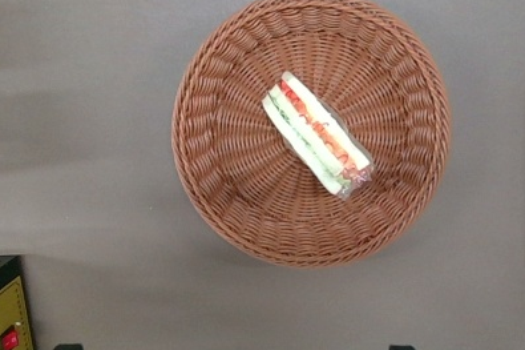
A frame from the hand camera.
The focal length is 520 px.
In reality, the larger of the triangular pale-bread sandwich and the round reddish-brown wicker basket at (222, 181) is the round reddish-brown wicker basket.
The horizontal direction the round reddish-brown wicker basket at (222, 181) must move in the image to reach the triangular pale-bread sandwich is right.
